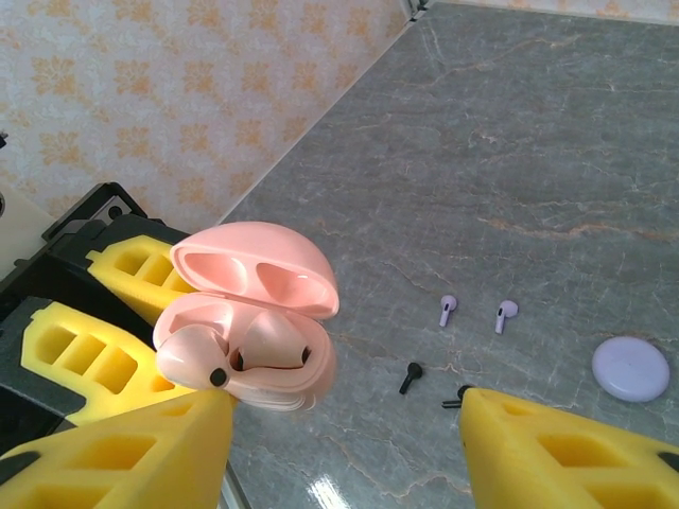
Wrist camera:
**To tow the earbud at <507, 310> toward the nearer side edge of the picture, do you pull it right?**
yes

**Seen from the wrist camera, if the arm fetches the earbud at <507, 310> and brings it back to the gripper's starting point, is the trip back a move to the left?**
yes

